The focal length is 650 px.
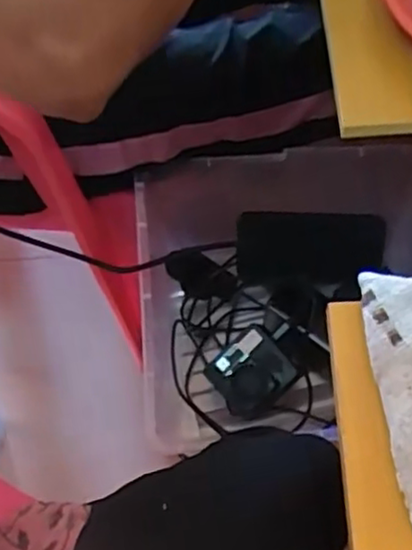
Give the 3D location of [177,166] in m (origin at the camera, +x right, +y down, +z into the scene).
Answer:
(-0.025, -0.102, 0.688)

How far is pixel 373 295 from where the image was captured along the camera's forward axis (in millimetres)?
425

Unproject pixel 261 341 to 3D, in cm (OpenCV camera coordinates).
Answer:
(5.8, 6.9, 66.5)

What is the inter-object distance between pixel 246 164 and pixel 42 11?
353mm

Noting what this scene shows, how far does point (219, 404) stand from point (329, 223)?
235 mm

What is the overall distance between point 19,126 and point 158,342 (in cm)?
32.0

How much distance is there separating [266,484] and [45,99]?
297 millimetres

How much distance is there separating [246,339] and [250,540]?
23.8 cm

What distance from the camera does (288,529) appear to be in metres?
0.472

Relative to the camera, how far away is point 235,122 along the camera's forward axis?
26.38 inches

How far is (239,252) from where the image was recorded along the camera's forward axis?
751 millimetres

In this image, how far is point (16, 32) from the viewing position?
37.7 centimetres

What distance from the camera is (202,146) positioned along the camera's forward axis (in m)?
0.681

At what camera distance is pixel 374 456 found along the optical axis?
0.380 m

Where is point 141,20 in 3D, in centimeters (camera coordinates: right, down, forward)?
(-3.1, -12.8, 38.1)

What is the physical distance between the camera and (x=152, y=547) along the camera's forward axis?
1.581 feet

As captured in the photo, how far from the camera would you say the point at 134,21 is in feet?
1.241
